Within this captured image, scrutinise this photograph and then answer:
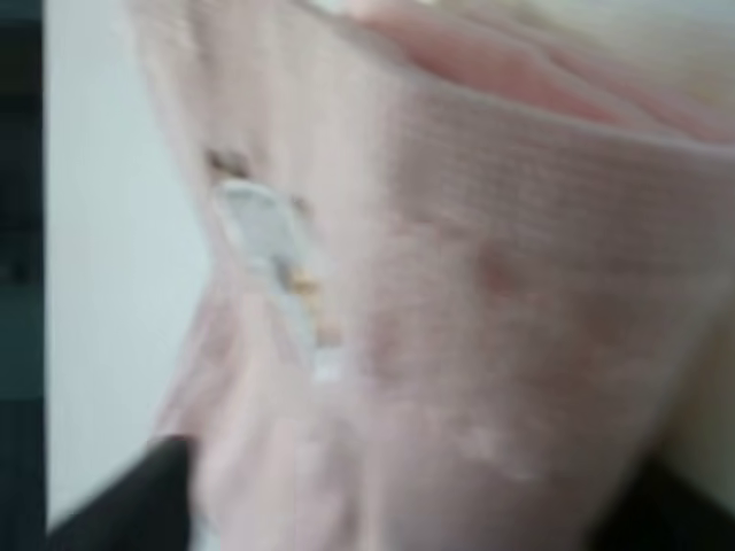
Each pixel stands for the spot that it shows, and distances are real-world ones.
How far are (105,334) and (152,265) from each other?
3.46 inches

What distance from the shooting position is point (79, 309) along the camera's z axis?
436mm

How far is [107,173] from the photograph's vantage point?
0.373 meters

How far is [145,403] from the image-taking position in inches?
14.45

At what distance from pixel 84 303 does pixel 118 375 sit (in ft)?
0.202

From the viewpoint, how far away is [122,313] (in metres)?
0.379

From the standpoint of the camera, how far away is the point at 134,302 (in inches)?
14.32

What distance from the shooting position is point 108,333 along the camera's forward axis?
40.1cm

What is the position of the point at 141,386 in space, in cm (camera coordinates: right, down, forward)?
(-11.9, 5.6, 36.8)

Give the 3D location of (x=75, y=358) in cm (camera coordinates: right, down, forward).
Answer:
(-19.0, 5.2, 45.4)

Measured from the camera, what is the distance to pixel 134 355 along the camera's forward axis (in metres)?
0.372

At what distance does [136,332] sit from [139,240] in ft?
0.167

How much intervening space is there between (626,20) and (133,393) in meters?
0.319

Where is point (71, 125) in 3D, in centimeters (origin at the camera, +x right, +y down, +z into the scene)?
(-17.3, -8.9, 41.1)

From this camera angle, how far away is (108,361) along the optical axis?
0.406 metres

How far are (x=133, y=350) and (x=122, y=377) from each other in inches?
1.05

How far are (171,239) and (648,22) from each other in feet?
0.773

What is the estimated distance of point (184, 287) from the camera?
31.5 centimetres
